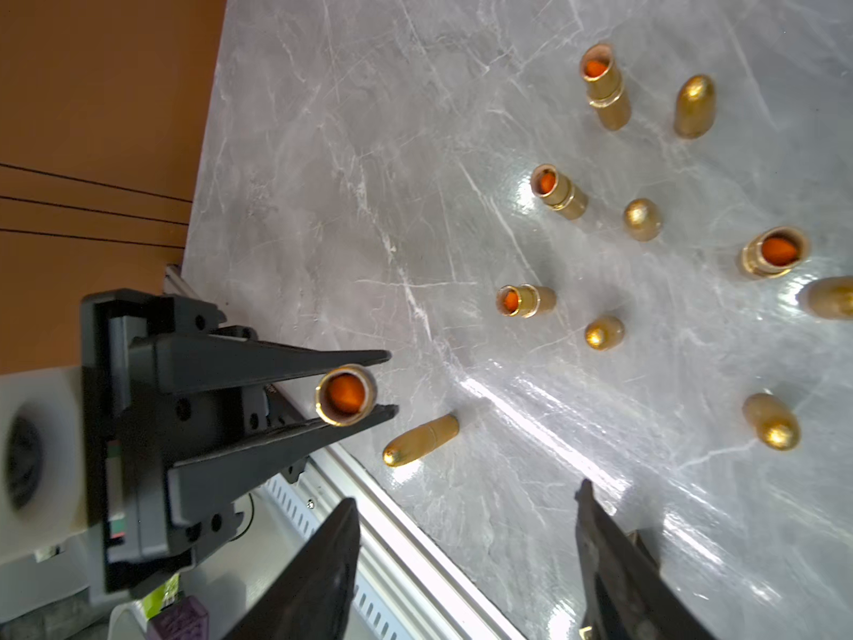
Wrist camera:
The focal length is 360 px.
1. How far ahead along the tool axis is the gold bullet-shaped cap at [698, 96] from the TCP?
5.3 in
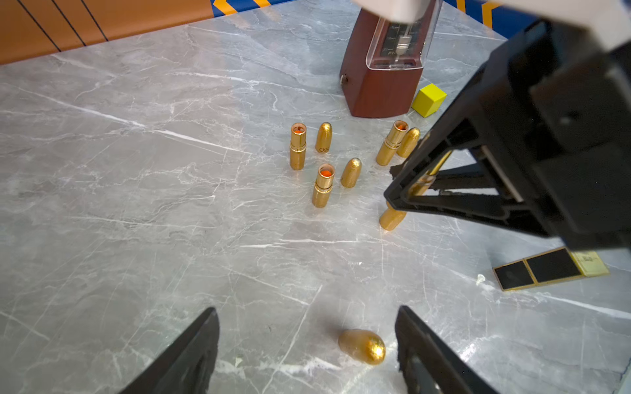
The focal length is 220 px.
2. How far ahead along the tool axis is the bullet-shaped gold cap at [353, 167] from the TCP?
6.7 in
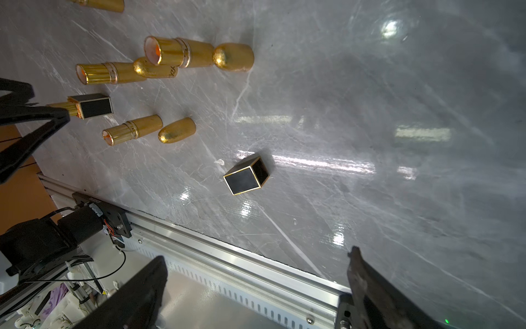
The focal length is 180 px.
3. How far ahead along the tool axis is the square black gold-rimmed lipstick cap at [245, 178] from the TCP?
3.5 in
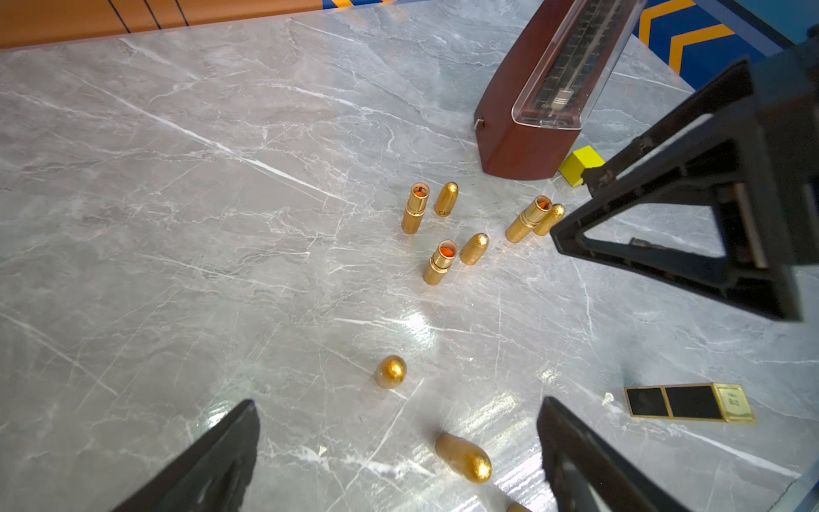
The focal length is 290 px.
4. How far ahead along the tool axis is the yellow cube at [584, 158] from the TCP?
11.1 in
